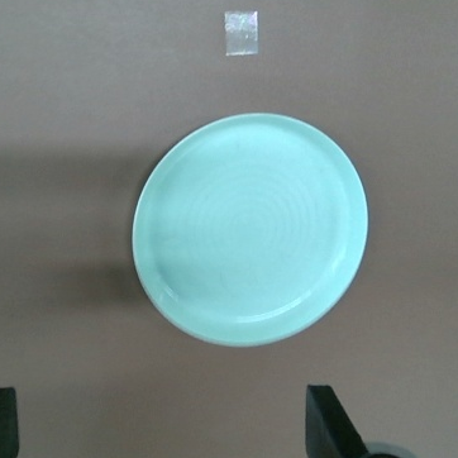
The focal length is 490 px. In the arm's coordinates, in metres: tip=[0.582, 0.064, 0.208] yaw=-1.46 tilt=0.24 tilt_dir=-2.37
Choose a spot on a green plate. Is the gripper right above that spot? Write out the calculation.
Green plate: at (251, 229)
Spot straight below the gripper: (135, 221)
Gap right in the image ≈ 0.090 m
Gap up in the image ≈ -0.015 m
Image right, in the arm's axes = (cos(yaw), sin(yaw)) = (cos(-1.46), sin(-1.46)) = (0.111, -0.994)
Image up, in the arm's axes = (-sin(yaw), cos(yaw)) = (0.994, 0.111)
Move = gap right × image right + gap up × image up = 0.090 × (0.111, -0.994) + (-0.015) × (0.994, 0.111) = (-0.005, -0.091) m
Target = tip + move = (0.582, 0.064) + (-0.005, -0.091) = (0.577, -0.027) m
Distance to move = √((-0.005)² + (-0.091)²) = 0.091 m
Lined up (within 0.02 m)? 0.091 ≥ 0.02, so no
